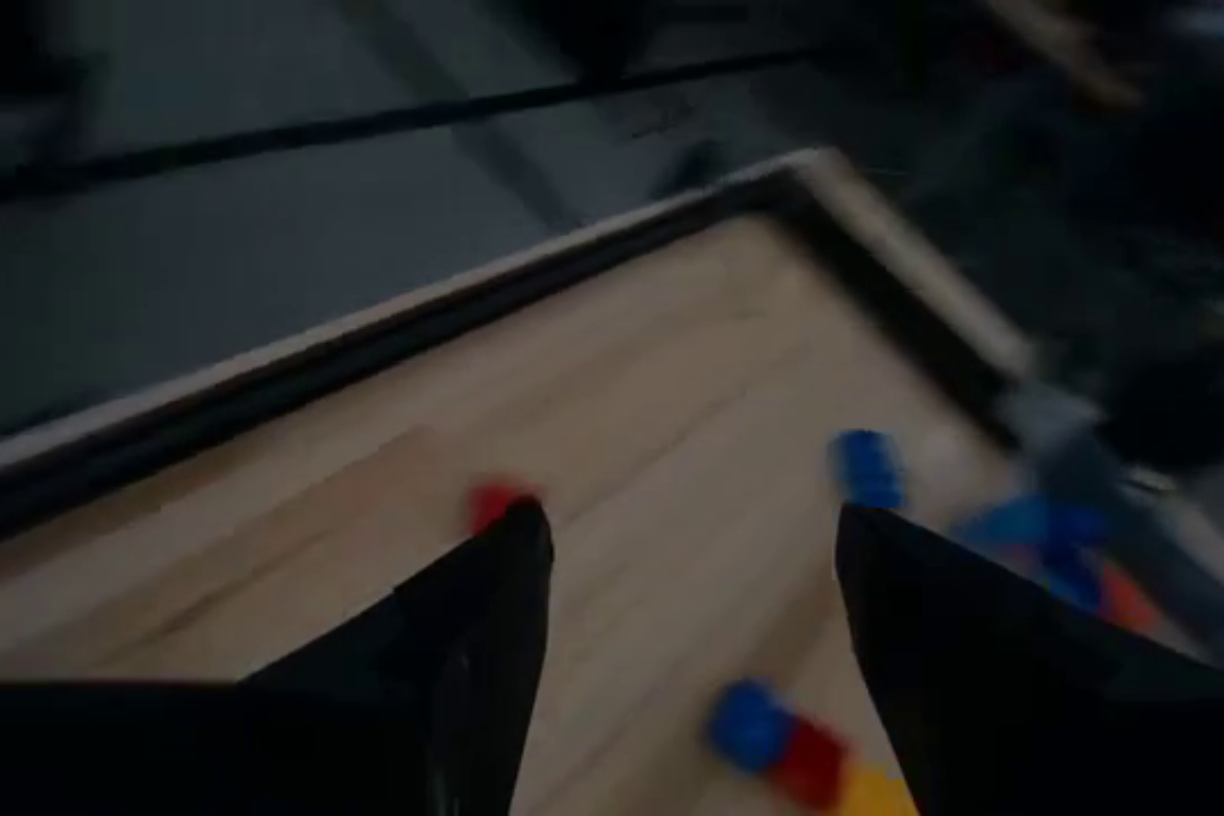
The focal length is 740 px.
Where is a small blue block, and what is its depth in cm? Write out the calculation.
Pixel: (751, 724)
Edges: (722, 754), (776, 699)
Size in pixels = sqrt((776 - 722)^2 + (754 - 699)^2) = 77 px
Physical size ≈ 3.8 cm
Depth = focal length * physical size / size in pixels = 740 * 3.8 / 77 = 36.5 cm
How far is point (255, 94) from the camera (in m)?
1.685
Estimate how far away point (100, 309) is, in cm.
124.3
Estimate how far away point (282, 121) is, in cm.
167.9
